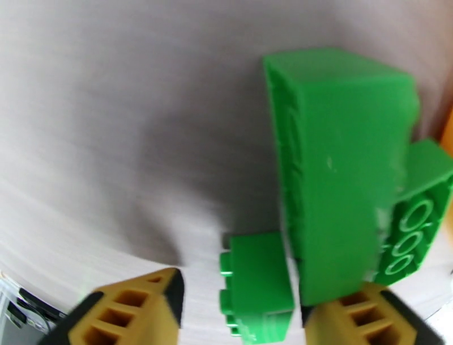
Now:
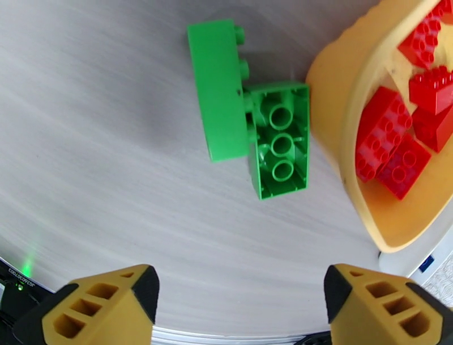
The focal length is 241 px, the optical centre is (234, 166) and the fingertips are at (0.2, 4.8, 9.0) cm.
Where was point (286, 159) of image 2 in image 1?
[407, 254]
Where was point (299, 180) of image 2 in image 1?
[412, 266]
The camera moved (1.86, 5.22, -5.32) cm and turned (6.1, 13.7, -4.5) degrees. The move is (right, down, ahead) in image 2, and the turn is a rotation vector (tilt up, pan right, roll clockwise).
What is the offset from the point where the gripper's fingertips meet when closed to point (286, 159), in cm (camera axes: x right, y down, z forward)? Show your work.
In image 1: (407, 254)
Lens distortion: too large to triangulate
Depth by eye: about 13.4 cm
Right of the camera = (x - centre x) * depth / focal length = (286 - 234) * 13.4 / 241 = 2.9 cm
Down from the camera = (y - centre y) * depth / focal length = (159 - 166) * 13.4 / 241 = -0.4 cm
From the fingertips = (right, down, depth) - fingertips = (2.9, -0.4, 13.4) - (0.2, 4.8, 9.0) = (2.7, -5.2, 4.4) cm
If I closed now, would that point be between the fingertips? no
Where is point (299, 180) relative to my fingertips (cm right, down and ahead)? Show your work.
In image 1: (412, 266)
Lens distortion: too large to triangulate
Depth by eye: about 14.4 cm
Right of the camera = (x - centre x) * depth / focal length = (299 - 234) * 14.4 / 241 = 3.9 cm
Down from the camera = (y - centre y) * depth / focal length = (180 - 166) * 14.4 / 241 = 0.8 cm
From the fingertips = (right, down, depth) - fingertips = (3.9, 0.8, 14.4) - (0.2, 4.8, 9.0) = (3.7, -4.0, 5.4) cm
If I closed now, would that point be between the fingertips? no
